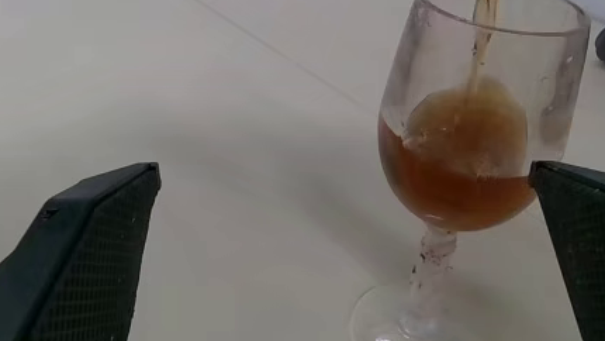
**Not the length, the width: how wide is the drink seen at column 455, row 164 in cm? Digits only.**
5.2

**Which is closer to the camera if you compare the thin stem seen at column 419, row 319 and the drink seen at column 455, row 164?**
drink

